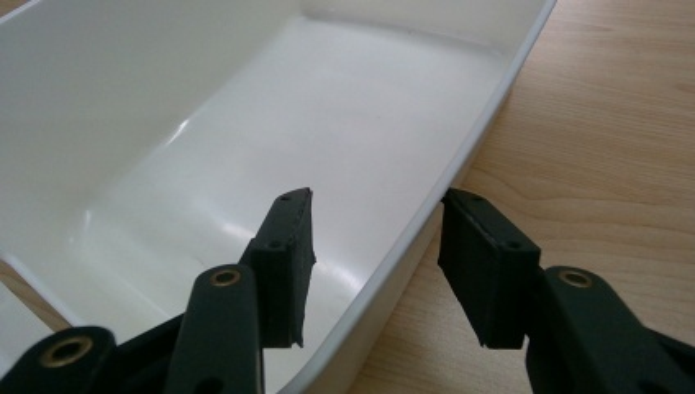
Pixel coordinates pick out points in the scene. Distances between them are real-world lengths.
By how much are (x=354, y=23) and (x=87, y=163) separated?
0.211 meters

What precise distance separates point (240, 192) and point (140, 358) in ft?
0.490

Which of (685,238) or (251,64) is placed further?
(251,64)

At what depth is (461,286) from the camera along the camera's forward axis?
0.088 m

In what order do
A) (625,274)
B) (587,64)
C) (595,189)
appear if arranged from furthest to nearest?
(587,64), (595,189), (625,274)

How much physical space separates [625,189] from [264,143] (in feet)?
0.654

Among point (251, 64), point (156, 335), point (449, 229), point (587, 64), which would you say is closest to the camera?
point (156, 335)

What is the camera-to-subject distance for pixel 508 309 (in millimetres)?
75

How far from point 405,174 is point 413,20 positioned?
138mm

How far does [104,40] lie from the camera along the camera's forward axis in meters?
0.198

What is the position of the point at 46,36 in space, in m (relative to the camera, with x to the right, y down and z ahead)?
(-0.152, -0.082, 0.180)

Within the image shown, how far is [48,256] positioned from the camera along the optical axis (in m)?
0.187

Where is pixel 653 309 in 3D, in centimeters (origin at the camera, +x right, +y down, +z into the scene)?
(12.7, 4.6, 14.6)

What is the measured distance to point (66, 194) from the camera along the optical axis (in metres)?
0.201

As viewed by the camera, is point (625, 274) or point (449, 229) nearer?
point (449, 229)

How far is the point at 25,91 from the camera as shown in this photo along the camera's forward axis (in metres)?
0.179

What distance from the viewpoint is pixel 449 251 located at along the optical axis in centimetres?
9.4

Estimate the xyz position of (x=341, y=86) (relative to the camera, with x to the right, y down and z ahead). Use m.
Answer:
(-0.003, -0.077, 0.244)

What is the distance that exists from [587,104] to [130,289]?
277 mm

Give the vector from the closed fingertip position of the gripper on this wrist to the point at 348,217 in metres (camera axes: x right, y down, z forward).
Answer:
(-0.008, 0.002, 0.076)

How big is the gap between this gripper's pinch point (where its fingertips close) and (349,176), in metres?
0.092

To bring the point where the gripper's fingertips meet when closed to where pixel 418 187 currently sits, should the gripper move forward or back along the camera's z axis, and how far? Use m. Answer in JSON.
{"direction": "forward", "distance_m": 0.081}

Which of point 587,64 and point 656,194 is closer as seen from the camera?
point 656,194

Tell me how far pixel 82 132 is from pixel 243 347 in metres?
0.209

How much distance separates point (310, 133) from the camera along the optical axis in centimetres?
22.4

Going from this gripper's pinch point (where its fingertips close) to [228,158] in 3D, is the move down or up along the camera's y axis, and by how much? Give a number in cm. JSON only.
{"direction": "up", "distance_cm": 3.3}

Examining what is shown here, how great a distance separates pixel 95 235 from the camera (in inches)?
7.84
